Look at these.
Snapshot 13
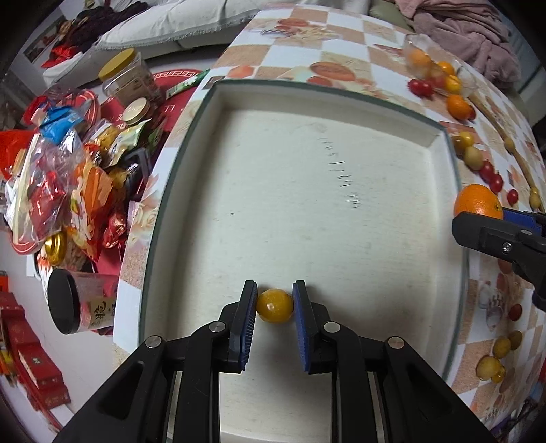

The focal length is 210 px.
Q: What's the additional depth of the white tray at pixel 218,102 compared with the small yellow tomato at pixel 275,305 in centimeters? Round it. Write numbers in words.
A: four centimetres
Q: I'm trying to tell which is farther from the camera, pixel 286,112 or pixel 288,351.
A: pixel 286,112
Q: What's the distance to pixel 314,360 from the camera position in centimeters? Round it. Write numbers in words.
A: seven centimetres
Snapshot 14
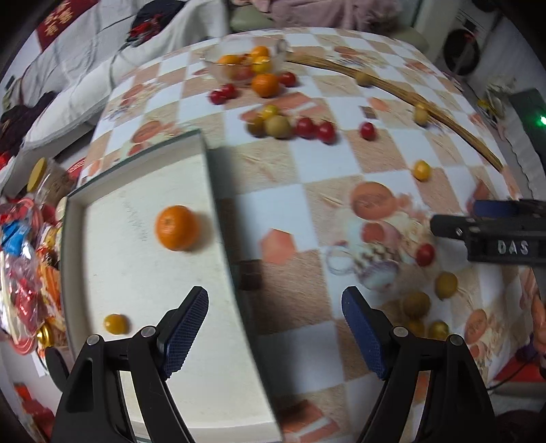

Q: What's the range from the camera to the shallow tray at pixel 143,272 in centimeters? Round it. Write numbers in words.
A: seventeen centimetres
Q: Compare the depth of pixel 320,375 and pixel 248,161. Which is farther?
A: pixel 248,161
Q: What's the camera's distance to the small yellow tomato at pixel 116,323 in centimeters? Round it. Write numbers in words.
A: fourteen centimetres
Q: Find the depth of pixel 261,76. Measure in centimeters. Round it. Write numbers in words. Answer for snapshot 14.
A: twenty-one centimetres
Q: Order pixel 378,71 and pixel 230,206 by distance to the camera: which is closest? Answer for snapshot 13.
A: pixel 230,206
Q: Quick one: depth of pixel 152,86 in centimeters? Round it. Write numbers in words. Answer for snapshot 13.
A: thirty-seven centimetres
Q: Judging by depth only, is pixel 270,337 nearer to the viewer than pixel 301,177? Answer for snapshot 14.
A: yes
